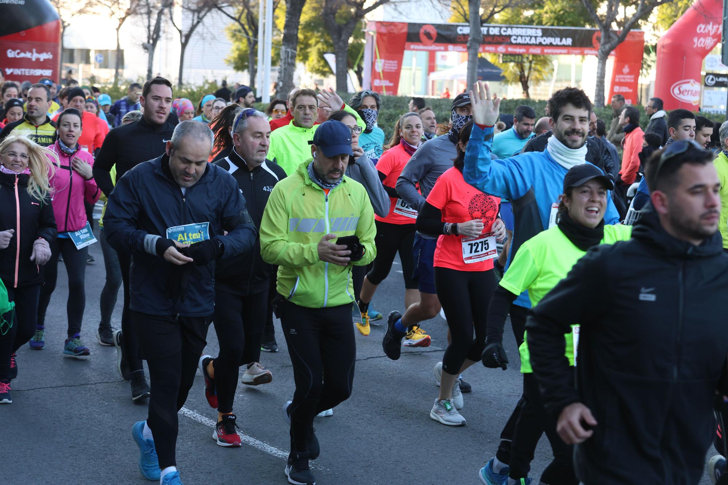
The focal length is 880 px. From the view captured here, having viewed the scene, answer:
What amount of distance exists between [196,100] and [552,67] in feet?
80.9

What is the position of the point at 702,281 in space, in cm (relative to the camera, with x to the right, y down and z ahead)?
(103, 12, 268)

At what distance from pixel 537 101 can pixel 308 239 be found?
21.3m

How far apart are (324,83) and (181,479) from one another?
251ft

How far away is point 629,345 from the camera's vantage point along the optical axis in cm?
273

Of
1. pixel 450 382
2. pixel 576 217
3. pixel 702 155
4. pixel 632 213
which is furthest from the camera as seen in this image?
pixel 632 213

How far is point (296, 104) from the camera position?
740 centimetres

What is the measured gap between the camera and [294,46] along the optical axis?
2614cm

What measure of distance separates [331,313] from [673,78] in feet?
58.4

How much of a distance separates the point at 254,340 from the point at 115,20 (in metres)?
74.6

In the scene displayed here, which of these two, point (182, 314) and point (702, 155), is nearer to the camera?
point (702, 155)

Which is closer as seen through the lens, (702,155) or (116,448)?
(702,155)

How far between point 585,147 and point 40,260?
381cm

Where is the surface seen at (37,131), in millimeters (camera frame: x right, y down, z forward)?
(-3409, -1158, 9195)

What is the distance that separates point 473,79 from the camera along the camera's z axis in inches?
826

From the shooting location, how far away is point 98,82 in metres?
46.9

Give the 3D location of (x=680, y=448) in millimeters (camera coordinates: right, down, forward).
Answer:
(994, 645, 2764)

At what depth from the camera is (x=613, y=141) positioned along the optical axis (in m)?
14.3

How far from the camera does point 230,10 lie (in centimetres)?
6769

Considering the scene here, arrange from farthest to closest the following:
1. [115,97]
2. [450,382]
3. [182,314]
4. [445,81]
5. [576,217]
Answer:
1. [445,81]
2. [115,97]
3. [450,382]
4. [182,314]
5. [576,217]

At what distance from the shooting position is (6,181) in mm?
6160

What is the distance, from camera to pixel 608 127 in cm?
2134
